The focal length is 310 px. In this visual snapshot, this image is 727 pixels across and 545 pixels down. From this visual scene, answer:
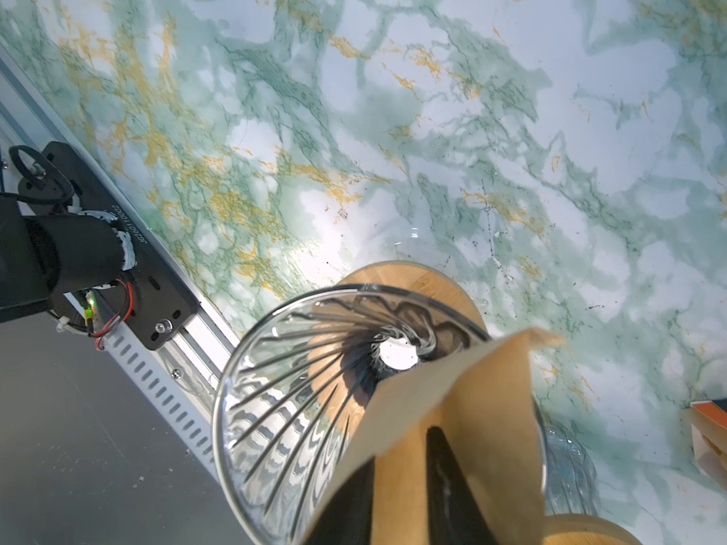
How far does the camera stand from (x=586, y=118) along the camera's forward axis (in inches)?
8.72

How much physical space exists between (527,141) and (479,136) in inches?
1.50

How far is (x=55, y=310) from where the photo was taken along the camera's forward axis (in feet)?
1.212

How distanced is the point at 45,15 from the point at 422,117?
0.359 m

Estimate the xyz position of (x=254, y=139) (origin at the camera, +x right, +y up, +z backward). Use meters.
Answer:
(-0.095, 0.113, -0.290)

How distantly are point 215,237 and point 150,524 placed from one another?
32.9 cm

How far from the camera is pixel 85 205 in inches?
13.01

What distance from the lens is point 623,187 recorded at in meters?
0.222

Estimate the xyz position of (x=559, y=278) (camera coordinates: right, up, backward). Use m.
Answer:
(0.166, -0.004, -0.245)

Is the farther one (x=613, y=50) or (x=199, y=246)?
(x=199, y=246)

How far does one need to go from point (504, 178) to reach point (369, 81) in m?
0.136

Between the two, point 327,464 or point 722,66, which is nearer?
point 327,464

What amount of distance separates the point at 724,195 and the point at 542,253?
0.138 metres

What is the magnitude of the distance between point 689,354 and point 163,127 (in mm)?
499

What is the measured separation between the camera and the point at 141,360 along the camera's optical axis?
36.0 centimetres

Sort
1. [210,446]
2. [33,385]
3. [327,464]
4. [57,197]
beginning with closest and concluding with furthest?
[327,464], [57,197], [210,446], [33,385]

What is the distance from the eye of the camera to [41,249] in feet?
0.871

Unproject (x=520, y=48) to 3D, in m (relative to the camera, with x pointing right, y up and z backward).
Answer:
(0.122, 0.163, -0.225)

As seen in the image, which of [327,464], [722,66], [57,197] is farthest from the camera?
[57,197]

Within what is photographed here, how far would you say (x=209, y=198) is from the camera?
31.1 cm

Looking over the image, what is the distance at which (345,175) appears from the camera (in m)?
0.275

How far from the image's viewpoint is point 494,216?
250 millimetres

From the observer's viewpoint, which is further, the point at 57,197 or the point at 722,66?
the point at 57,197
